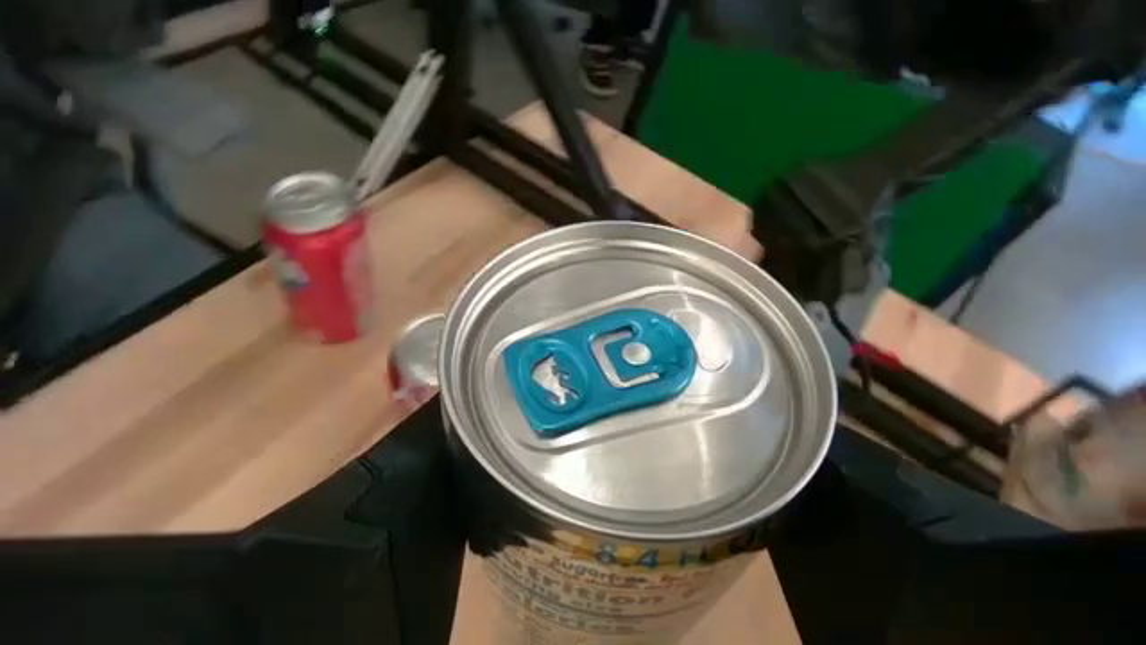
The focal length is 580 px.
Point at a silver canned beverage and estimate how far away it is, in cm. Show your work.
Location: (638, 421)
Edge pixels: (446, 432), (833, 432)
Apparent span = 833 - 446 = 387 px
Real span ~ 5.0 cm
Depth = focal length * real span / apparent span = 580 * 5.0 / 387 = 7.5 cm
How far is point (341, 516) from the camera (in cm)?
6.1
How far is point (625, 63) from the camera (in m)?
2.42
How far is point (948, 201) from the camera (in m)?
1.24
